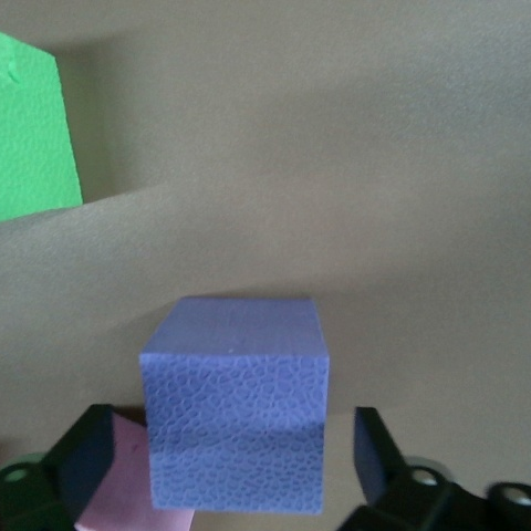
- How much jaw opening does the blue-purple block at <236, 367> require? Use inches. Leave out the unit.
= 2.3
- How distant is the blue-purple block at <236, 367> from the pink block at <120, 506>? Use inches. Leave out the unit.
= 3.2
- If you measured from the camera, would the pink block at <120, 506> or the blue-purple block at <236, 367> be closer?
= blue-purple block
